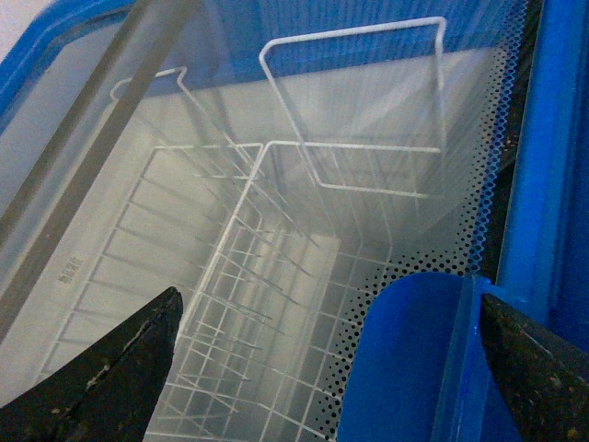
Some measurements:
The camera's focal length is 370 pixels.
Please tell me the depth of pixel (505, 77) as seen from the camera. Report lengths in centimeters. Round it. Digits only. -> 19
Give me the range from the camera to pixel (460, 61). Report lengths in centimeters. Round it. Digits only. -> 24
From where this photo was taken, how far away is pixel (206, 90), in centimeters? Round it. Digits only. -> 38
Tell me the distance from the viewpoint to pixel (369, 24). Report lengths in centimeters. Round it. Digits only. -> 25
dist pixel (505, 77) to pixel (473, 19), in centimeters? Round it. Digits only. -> 5
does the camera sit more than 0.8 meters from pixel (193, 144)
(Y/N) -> N
